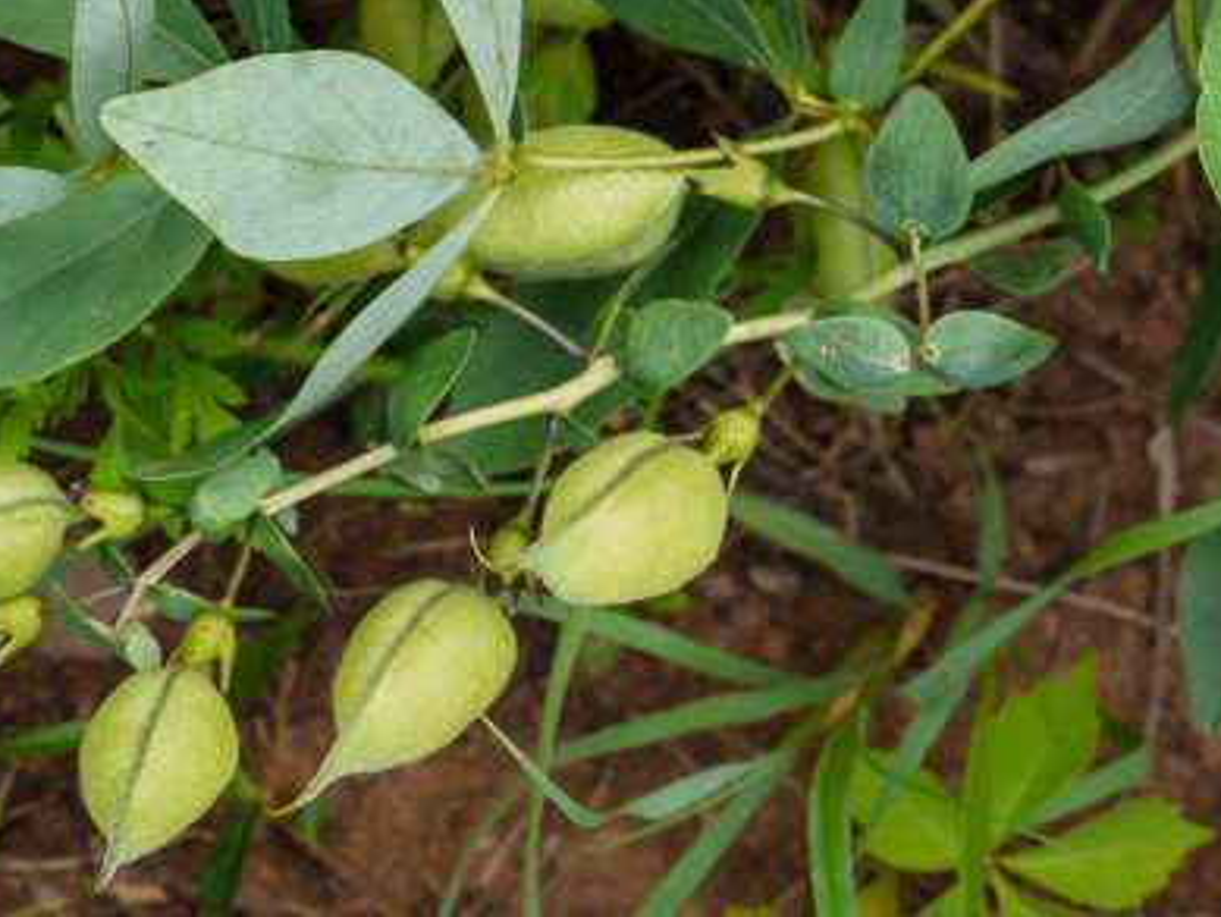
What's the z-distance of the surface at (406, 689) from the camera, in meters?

It's 0.312 m away.

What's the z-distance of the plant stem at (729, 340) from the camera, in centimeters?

I'd say 34.7 cm.

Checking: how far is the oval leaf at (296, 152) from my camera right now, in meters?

I'd say 0.303 m.

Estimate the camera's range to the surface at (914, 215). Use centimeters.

Roughly 34.6 cm from the viewpoint.

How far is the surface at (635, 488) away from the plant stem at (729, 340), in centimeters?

~4.4 cm

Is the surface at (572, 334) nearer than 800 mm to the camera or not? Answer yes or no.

yes

